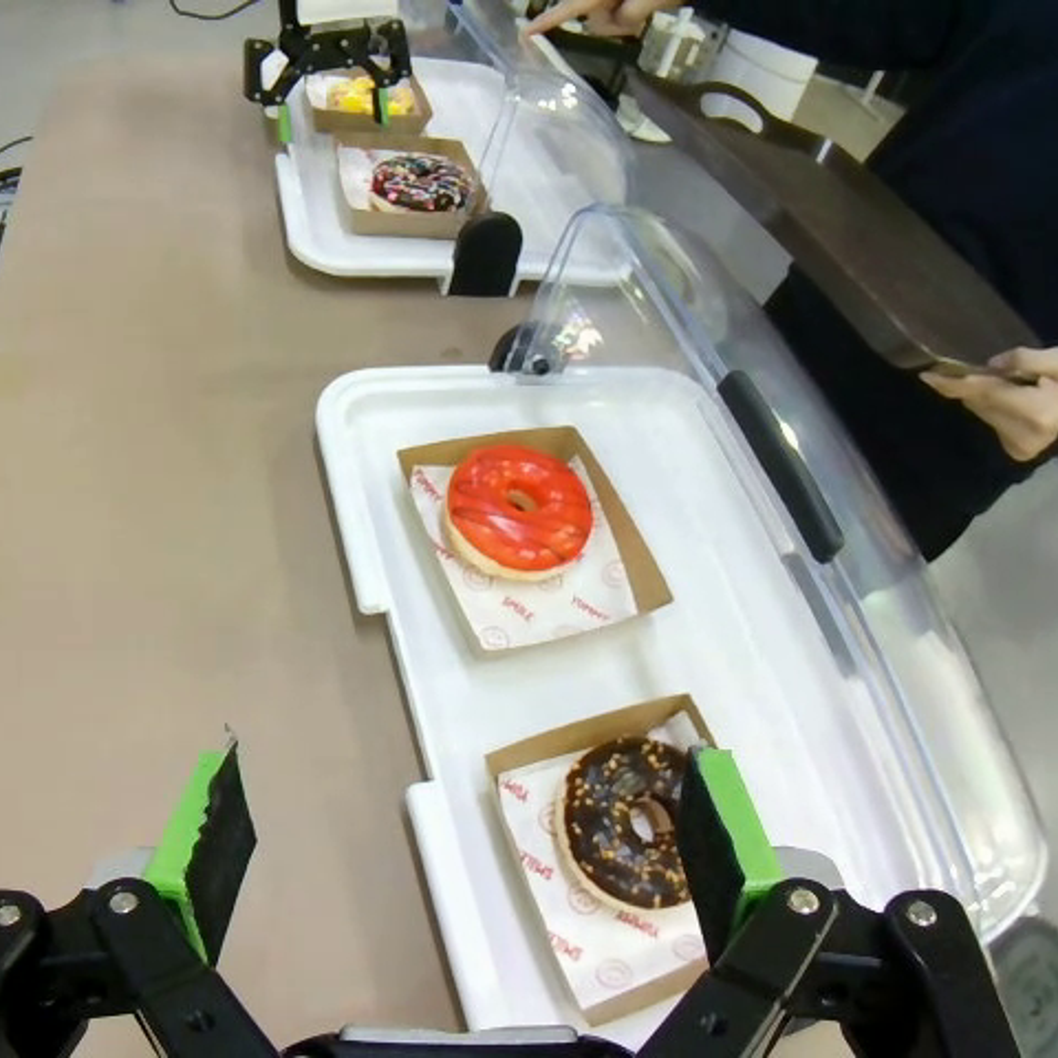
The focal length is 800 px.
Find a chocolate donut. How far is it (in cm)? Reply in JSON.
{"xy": [618, 781], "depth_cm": 38.8}
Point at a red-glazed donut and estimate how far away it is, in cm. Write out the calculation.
Position in the image: (516, 501)
Edges: (446, 512), (591, 512)
Size in pixels = 591 − 446 = 145 px
Actual size ≈ 9.0 cm
Distance = focal length × actual size ÷ size in pixels = 800 × 9.0 ÷ 145 = 49.7 cm
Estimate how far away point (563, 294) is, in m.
0.49
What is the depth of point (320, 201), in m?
0.67
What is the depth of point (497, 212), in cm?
58.3
